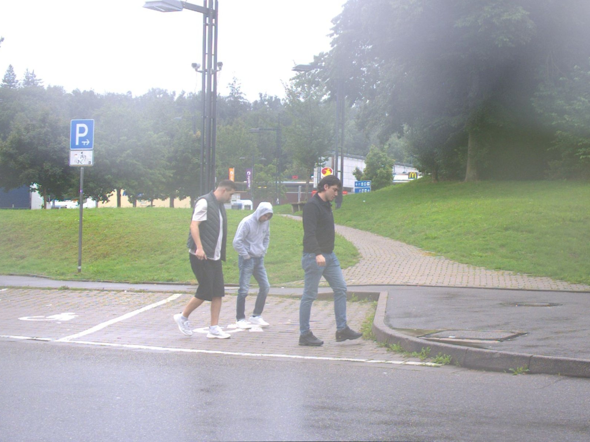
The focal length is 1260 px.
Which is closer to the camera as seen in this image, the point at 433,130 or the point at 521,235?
the point at 521,235

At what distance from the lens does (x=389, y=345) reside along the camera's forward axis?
44.8 ft

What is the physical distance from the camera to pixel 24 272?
1010 inches

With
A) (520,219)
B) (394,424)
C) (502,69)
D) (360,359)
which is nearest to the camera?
(394,424)

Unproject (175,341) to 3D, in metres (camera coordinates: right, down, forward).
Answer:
(-1.38, 1.38, 14.58)

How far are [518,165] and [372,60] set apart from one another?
8372 millimetres

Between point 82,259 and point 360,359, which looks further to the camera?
point 82,259

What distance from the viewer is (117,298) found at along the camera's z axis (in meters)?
20.6

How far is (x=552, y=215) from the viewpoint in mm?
30263

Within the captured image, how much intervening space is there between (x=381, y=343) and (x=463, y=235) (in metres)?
16.2

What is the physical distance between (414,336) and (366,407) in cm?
386

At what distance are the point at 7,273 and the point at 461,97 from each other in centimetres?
2886

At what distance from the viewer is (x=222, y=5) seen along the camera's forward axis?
2317 centimetres

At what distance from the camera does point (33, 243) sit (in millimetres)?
30283

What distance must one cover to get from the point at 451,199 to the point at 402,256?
1522cm

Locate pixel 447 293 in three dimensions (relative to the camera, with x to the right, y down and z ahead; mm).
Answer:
(2279, 1072, 18875)

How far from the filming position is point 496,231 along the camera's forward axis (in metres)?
29.1

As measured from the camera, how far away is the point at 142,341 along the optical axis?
48.2ft

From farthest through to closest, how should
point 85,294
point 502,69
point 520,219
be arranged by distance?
1. point 502,69
2. point 520,219
3. point 85,294

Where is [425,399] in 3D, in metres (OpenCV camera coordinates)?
(1.02, 1.39, 9.87)

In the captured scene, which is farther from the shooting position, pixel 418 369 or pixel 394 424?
pixel 418 369

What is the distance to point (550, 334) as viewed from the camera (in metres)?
13.5

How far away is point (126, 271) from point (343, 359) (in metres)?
13.4
